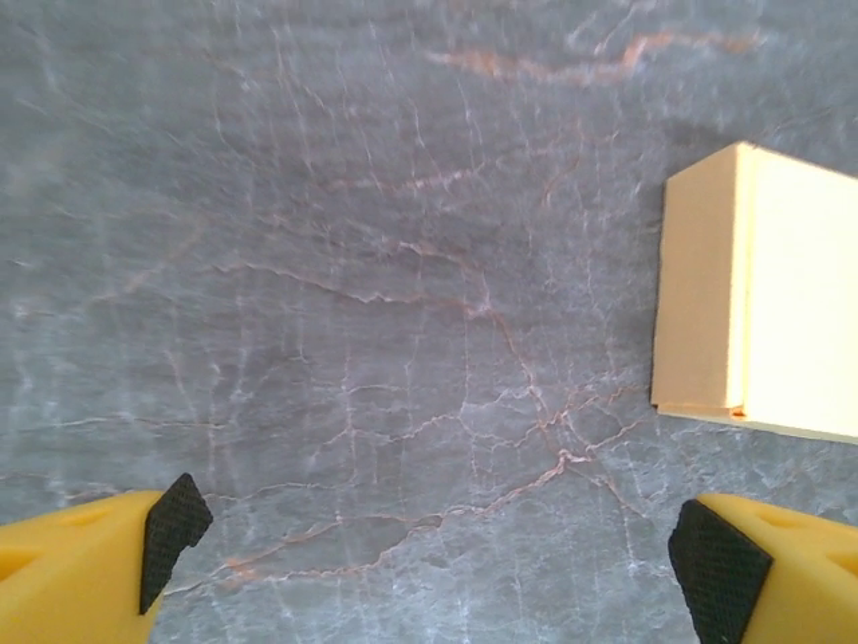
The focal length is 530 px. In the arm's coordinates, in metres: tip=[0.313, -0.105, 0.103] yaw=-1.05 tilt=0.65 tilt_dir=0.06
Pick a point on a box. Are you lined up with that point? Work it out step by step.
Box: at (755, 349)
Spot straight below the gripper: (344, 455)
Error right in the picture ≈ 0.138 m
Error up in the picture ≈ 0.036 m
Picture right, in the arm's axes = (cos(yaw), sin(yaw)) = (cos(-1.05), sin(-1.05)) = (0.498, -0.867)
Picture up, in the arm's axes = (-sin(yaw), cos(yaw)) = (0.867, 0.498)
Move = error right · picture right + error up · picture up = 0.138 · (0.498, -0.867) + 0.036 · (0.867, 0.498) = (0.100, -0.102) m
Goal = tip + move = (0.313, -0.105) + (0.100, -0.102) = (0.413, -0.207) m
Length of the move = √(0.100² + (-0.102)²) = 0.143 m
Lined up (within 0.02 m)? 0.143 ≥ 0.02, so no
